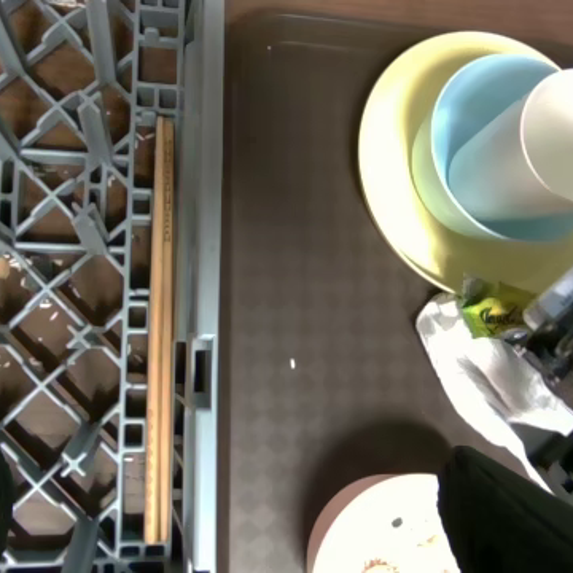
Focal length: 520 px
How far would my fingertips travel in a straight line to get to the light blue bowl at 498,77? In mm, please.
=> The fingertips are 323 mm from the light blue bowl at 498,77.
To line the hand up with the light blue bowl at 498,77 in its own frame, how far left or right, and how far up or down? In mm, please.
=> The alignment correction needed for the light blue bowl at 498,77 in the tool frame is 169 mm to the right and 49 mm up.
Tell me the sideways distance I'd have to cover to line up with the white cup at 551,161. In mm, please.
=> Roughly 169 mm to the right for the white cup at 551,161.
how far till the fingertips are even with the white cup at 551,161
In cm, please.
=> That'd be 19.7 cm.
